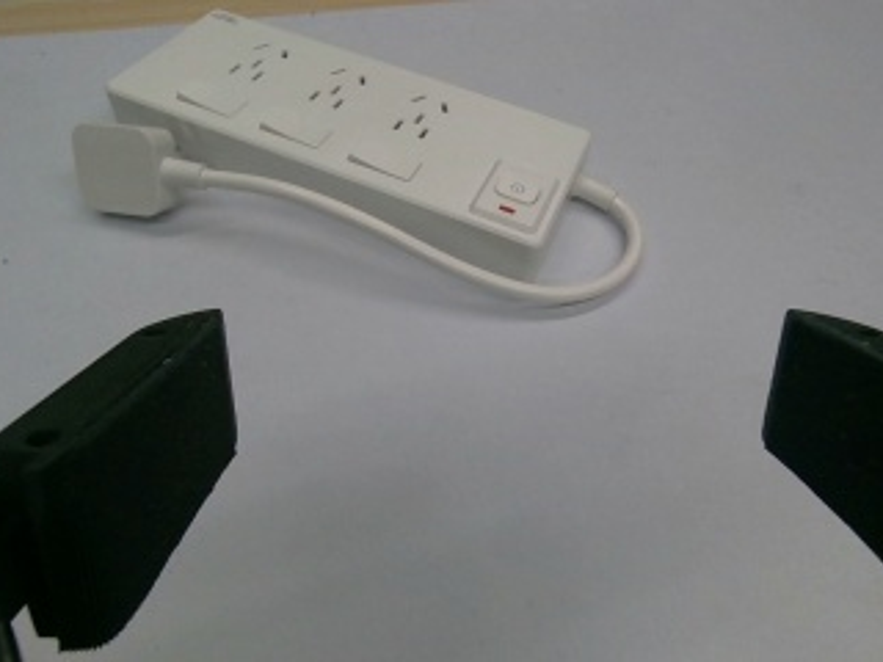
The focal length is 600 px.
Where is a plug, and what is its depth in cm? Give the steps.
Pixel: (122, 153)
Opposite edges: (125, 125), (125, 213)
Size in pixels = 213 - 125 = 88 px
Actual size: about 3.6 cm
Distance from the camera = focal length * actual size / size in pixels = 600 * 3.6 / 88 = 24.5 cm
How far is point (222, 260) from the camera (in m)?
0.250
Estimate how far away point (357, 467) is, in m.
0.204
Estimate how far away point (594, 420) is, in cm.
22.3
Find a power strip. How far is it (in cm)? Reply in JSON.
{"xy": [280, 106], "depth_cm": 27.5}
